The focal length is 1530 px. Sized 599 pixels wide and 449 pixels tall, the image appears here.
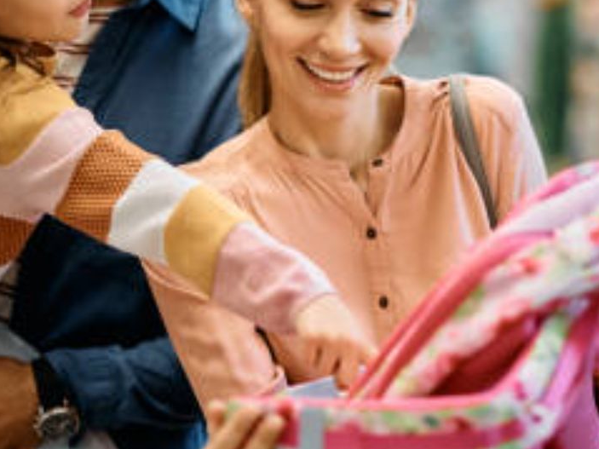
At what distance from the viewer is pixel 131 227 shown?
5.47 feet

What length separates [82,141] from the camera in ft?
5.69

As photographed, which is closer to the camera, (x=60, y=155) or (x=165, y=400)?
(x=60, y=155)

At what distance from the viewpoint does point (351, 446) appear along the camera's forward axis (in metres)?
1.38

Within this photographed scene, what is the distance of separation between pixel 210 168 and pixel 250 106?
0.48 ft

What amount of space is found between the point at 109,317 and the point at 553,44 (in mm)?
15182

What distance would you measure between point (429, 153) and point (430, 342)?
41 centimetres

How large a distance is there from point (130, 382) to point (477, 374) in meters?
0.71

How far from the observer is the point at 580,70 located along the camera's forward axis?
1479 cm

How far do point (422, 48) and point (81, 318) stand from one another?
536 inches

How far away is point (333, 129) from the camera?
179 centimetres

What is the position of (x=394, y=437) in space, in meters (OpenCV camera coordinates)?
(0.09, 0.19, 1.37)

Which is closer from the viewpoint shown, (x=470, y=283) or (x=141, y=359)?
(x=470, y=283)

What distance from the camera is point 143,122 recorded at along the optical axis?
7.02ft

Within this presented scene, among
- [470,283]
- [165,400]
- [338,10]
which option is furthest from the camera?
[165,400]

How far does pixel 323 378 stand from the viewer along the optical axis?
1570 millimetres

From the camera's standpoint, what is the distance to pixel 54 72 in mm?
2083

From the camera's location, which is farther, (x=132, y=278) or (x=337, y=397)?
(x=132, y=278)

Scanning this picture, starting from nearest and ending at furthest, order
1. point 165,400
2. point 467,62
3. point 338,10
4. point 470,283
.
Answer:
point 470,283 → point 338,10 → point 165,400 → point 467,62

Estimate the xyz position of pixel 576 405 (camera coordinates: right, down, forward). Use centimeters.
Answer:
(28, 18, 155)

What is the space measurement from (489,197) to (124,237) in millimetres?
426

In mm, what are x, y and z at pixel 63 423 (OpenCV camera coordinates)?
(-310, 261, 2049)

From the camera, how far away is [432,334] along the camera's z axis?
144 centimetres
